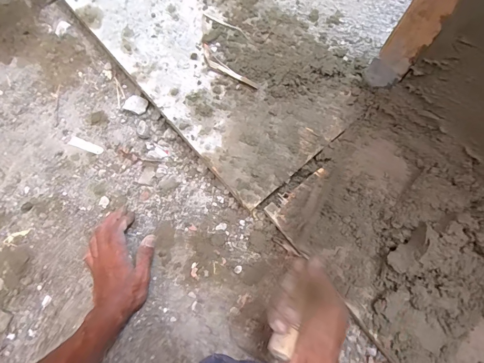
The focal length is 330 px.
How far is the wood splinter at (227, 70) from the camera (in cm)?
60.2
